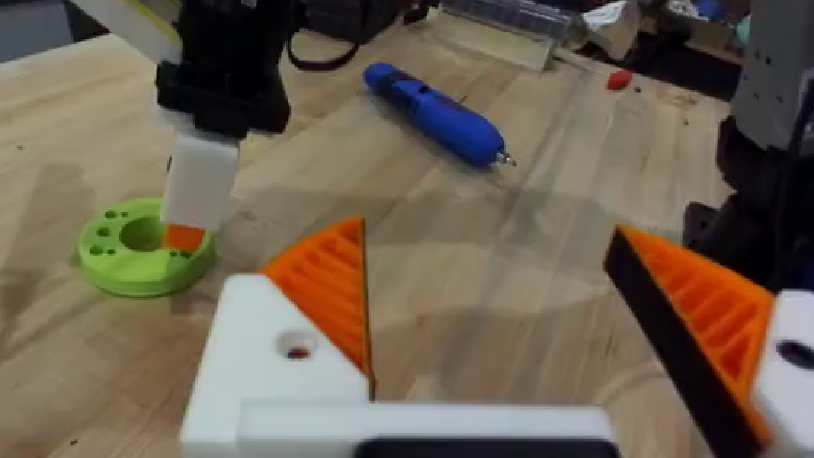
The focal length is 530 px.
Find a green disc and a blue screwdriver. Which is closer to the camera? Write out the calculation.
Green disc: at (134, 269), depth ~ 34.6 cm
Blue screwdriver: at (464, 133), depth ~ 53.8 cm
Depths: 34.6 < 53.8
Closer to the camera: green disc
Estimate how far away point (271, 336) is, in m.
0.134
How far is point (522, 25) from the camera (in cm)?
78.4
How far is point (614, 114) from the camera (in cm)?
72.6
